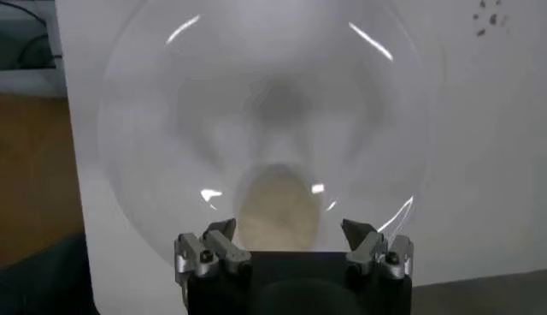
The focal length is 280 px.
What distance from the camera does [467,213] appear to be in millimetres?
313

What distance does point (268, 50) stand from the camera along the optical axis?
0.28m

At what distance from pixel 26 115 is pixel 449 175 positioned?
1257mm

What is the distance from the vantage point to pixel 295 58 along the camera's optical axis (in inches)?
11.11

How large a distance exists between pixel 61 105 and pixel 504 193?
122.5 cm

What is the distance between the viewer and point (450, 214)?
12.28 inches

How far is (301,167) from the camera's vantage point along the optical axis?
0.29 m

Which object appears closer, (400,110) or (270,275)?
(270,275)

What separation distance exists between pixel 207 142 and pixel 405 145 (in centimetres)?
20.8

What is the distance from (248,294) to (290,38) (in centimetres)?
23.7

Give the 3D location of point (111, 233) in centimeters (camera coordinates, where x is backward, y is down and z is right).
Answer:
(-28.3, 7.6, -16.8)

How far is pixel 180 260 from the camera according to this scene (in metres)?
0.17

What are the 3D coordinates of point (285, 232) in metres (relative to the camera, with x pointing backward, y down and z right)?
(-0.290, 0.076, 0.009)

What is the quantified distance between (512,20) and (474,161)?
0.508 ft

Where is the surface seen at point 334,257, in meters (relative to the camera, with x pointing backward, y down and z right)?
(-0.164, 0.058, 0.034)

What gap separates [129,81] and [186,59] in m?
0.06

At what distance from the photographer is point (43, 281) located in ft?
2.34

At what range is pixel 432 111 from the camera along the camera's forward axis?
30.0 cm

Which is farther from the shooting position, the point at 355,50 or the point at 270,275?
the point at 355,50

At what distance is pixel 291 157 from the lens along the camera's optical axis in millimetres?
292
